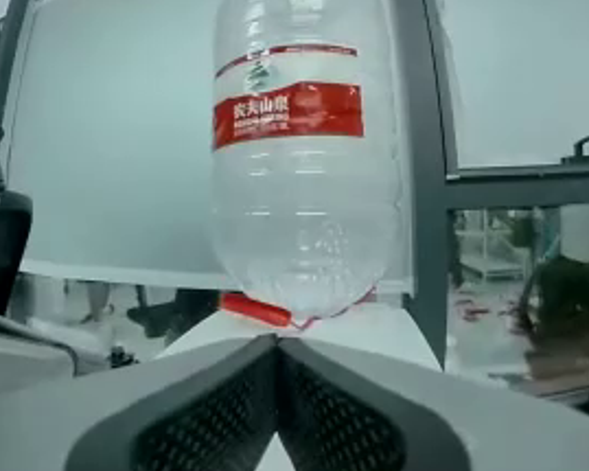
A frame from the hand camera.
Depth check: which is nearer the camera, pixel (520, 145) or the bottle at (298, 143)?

The bottle at (298, 143).

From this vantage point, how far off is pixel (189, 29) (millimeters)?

Approximately 958 millimeters.

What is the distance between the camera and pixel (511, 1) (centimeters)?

Approximately 73.8 centimeters.

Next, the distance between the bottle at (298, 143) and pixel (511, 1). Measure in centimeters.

Approximately 97.3 centimeters.

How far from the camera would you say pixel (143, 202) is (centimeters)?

Approximately 103.7 centimeters.

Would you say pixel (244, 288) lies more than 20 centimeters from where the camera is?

Yes.

